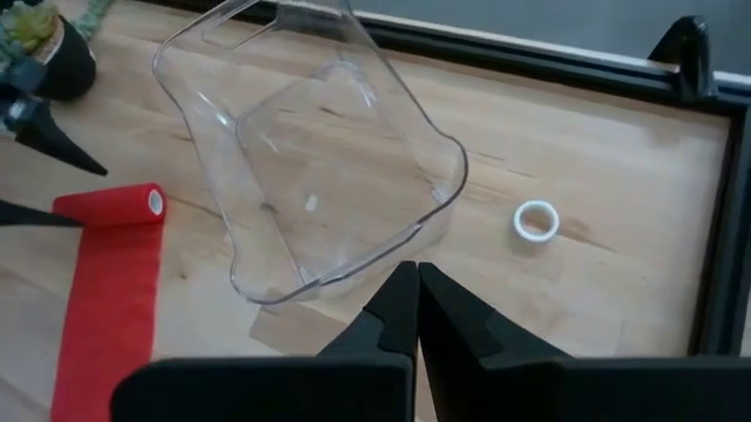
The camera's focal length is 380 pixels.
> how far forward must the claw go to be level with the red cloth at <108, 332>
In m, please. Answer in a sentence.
The gripper's remaining advance to be level with the red cloth at <108, 332> is 0.203 metres.
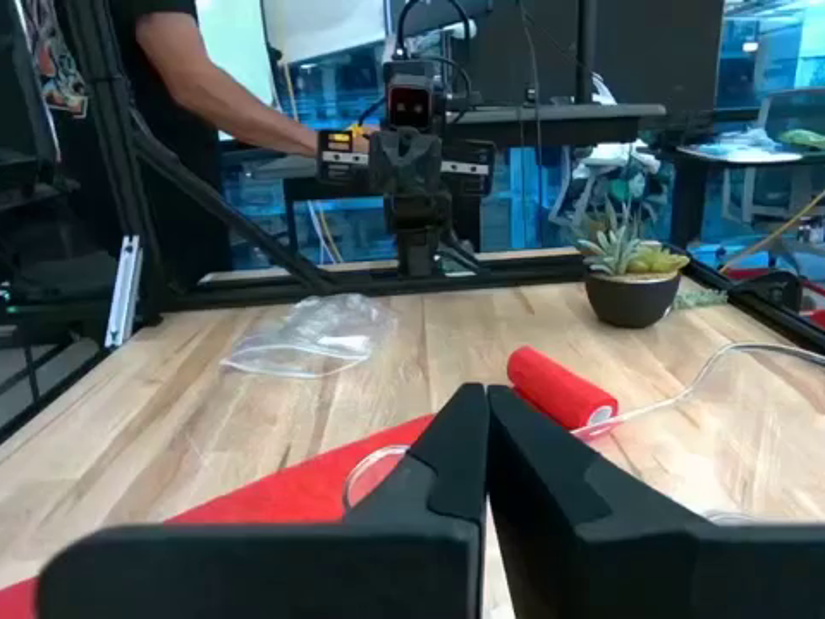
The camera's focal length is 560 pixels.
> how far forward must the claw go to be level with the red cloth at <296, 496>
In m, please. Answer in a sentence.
The gripper's remaining advance to be level with the red cloth at <296, 496> is 0.211 metres.
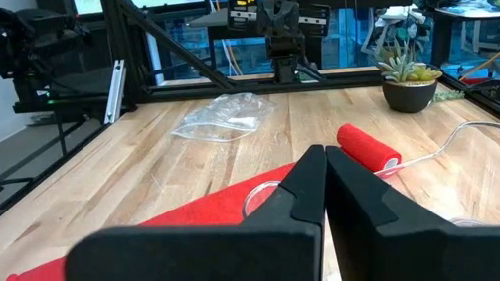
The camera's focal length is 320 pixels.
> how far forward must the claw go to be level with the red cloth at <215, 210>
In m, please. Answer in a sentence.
The gripper's remaining advance to be level with the red cloth at <215, 210> is 0.211 metres.
